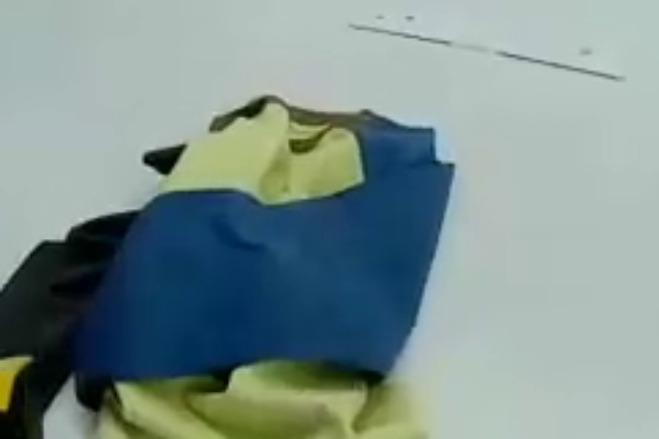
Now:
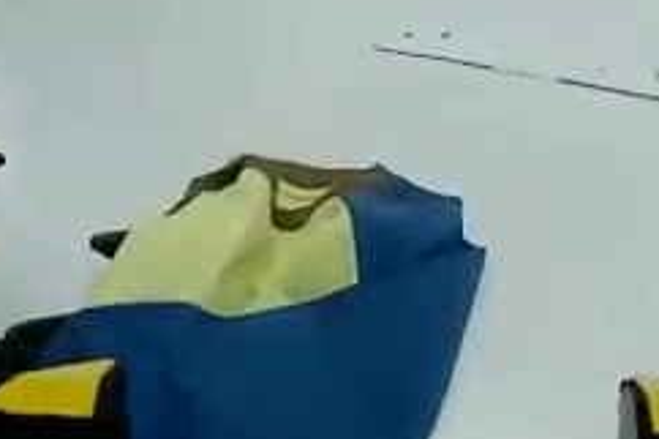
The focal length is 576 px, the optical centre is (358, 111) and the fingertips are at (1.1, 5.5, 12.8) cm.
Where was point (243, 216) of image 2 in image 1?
[275, 135]
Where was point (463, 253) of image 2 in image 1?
[437, 166]
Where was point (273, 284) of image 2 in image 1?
[297, 186]
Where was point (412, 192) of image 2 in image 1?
[395, 126]
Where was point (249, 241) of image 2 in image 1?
[278, 154]
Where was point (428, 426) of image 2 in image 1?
[424, 277]
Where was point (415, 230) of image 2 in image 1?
[403, 147]
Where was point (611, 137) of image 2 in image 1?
[548, 97]
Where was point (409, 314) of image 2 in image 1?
[402, 205]
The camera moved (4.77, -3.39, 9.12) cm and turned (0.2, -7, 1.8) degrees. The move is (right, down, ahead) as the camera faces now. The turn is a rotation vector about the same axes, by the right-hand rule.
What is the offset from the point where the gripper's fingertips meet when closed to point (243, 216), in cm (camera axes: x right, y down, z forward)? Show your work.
Same point in image 1: (275, 135)
Lens distortion: small
With the camera's turn undone = (275, 135) rotated by (-0.2, 7, -1.8) degrees = (347, 138)
Shift in x = 347 - 243 = 104 px
Pixels from centre = 347 - 358 = -11 px
Depth = (focal length * move right - pixels from centre * move ahead) / shift = (576 * 4.77 - (-11) * 9.12) / 104 = (2747.52 - (-100.32)) / 104 = 2847.84 / 104 = 27.4 cm
Right of the camera: about -5.6 cm
Down from the camera: about 5.2 cm
Offset = (right, down, depth) - fingertips = (-5.6, 5.2, 27.4) - (1.1, 5.5, 12.8) = (-6.7, -0.3, 14.6) cm
Would the fingertips close on that exact spot? no
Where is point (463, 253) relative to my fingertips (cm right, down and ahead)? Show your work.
Same point in image 1: (437, 166)
Lens distortion: small
With the camera's turn undone = (437, 166) rotated by (-0.2, 7, -1.8) degrees = (512, 166)
Shift in y = 166 - 253 = -87 px
Pixels from centre = 166 - 111 = 55 px
Depth = (focal length * move down - pixels from centre * move ahead) / shift = (576 * (-3.39) - 55 * 9.12) / (-87) = (-1952.64 - 501.6) / (-87) = -2454.24 / (-87) = 28.2 cm
Right of the camera: about 5.3 cm
Down from the camera: about 7.2 cm
Offset = (right, down, depth) - fingertips = (5.3, 7.2, 28.2) - (1.1, 5.5, 12.8) = (4.2, 1.7, 15.4) cm
Would the fingertips close on that exact spot? no
